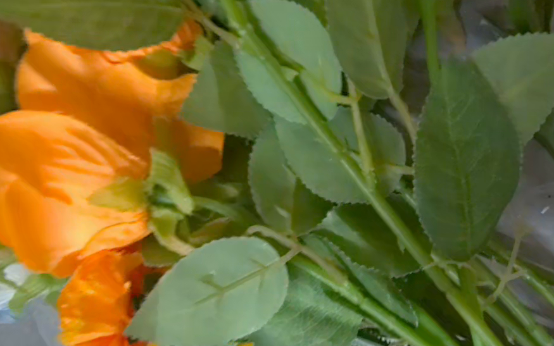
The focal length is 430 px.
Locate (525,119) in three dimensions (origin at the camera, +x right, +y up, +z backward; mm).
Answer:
(82, 17, -131)

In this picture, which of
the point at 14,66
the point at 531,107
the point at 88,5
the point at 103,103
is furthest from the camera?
the point at 14,66

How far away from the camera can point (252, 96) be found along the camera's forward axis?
6.30 inches

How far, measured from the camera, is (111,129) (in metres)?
0.169

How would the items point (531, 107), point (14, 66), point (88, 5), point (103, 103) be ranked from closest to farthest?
point (531, 107), point (88, 5), point (103, 103), point (14, 66)

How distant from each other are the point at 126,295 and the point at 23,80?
7.7cm

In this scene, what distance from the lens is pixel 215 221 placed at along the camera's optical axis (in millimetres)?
159

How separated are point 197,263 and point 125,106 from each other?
6.4 cm

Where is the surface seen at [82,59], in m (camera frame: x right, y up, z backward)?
(-0.067, 0.036, -0.176)

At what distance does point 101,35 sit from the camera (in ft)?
0.498

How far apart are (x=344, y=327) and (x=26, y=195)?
4.63 inches

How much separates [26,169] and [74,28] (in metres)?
0.046

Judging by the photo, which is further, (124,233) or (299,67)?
(124,233)

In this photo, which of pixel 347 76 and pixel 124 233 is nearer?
pixel 347 76

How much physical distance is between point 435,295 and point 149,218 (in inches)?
4.32

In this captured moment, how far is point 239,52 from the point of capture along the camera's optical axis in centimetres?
15.7

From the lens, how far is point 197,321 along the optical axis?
0.489 feet

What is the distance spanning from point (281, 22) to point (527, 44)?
3.09 inches

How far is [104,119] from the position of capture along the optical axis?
17.0cm

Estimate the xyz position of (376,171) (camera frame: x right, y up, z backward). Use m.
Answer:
(0.034, 0.000, -0.141)

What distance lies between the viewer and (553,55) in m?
0.126

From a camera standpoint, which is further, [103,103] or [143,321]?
[103,103]

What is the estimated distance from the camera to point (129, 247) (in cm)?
17.2
